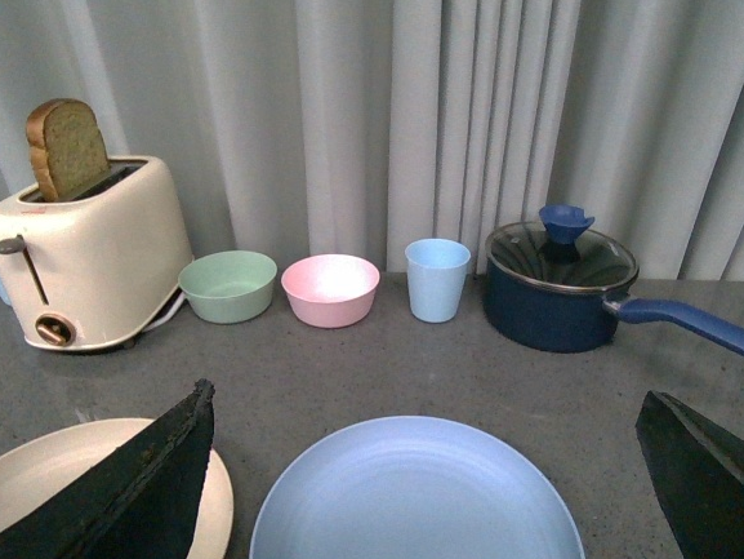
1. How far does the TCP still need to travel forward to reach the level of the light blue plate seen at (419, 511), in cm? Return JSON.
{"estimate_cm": 17.6}
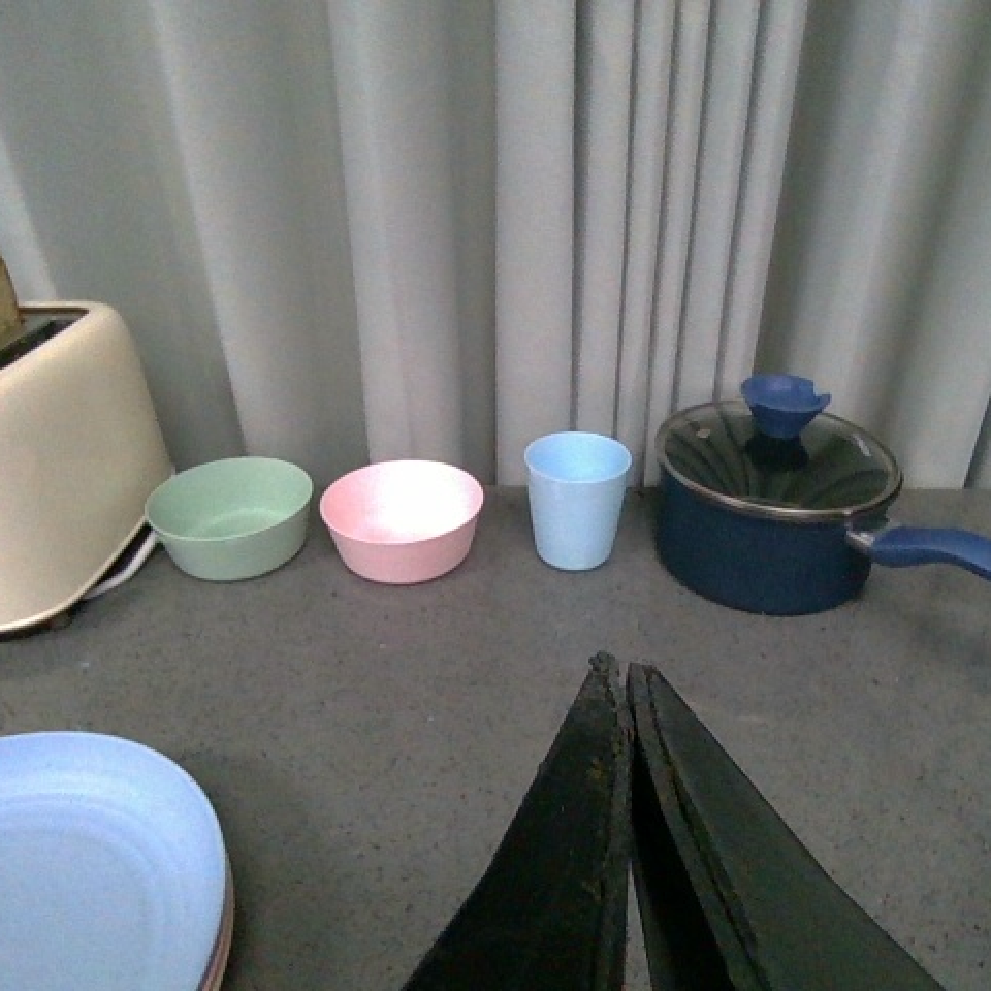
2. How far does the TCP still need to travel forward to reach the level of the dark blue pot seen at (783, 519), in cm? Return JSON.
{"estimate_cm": 36.4}
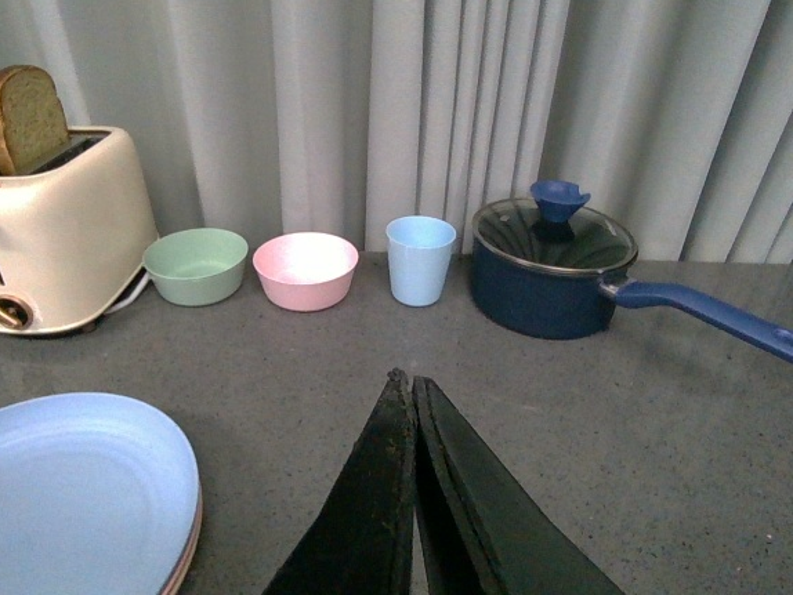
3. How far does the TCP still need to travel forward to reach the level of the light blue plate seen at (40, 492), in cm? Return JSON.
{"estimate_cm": 17.5}
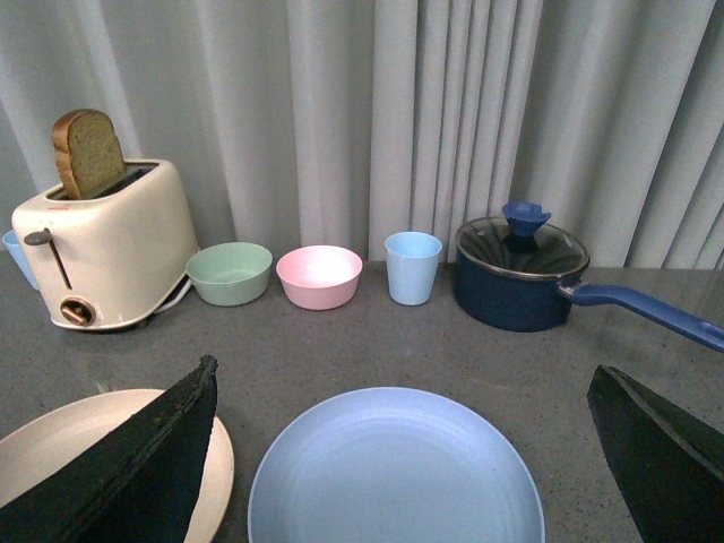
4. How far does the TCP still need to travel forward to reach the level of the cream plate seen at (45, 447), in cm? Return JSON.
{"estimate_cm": 18.6}
